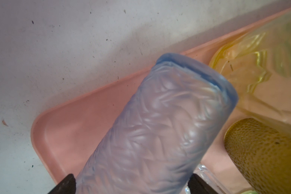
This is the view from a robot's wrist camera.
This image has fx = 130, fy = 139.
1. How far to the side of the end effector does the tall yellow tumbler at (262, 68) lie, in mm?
right 137 mm
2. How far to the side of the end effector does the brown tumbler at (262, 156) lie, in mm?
right 104 mm
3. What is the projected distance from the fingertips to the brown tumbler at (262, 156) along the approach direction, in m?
about 0.011 m
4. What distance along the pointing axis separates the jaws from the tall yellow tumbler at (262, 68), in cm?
about 7.2 cm
